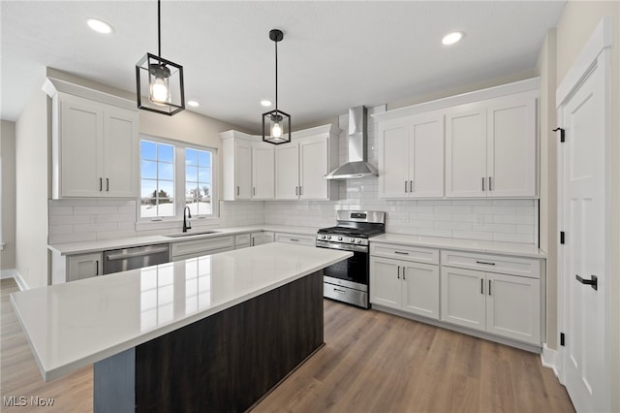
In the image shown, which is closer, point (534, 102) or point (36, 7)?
point (36, 7)

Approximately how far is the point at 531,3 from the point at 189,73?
308 centimetres

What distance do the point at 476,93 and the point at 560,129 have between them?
3.63 feet

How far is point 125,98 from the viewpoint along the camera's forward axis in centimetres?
339

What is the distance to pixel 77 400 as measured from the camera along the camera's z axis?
6.21ft

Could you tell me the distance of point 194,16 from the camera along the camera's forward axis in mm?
2080

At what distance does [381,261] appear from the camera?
3385 mm

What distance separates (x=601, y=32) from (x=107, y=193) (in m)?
4.11

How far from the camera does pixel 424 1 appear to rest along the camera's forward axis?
76.1 inches

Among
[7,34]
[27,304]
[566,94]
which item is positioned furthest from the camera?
[7,34]

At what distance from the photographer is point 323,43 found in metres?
2.43

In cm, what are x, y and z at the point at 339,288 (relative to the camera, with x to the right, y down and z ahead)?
(40, 112, 372)

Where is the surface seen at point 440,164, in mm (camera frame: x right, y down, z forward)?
(1540, -498, 3221)

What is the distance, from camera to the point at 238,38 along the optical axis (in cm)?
235

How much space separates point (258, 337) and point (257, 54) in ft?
8.14

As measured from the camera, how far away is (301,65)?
2.84m

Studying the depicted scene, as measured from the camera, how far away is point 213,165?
183 inches

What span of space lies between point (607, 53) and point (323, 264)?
1.91m

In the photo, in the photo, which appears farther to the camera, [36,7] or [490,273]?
[490,273]

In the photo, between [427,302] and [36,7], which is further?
[427,302]

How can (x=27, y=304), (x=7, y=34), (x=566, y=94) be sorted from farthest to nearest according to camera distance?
(x=7, y=34)
(x=566, y=94)
(x=27, y=304)

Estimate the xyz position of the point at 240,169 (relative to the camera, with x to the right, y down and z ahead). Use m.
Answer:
(-1.18, -0.64, 4.64)

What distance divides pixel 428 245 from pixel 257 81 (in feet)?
8.91
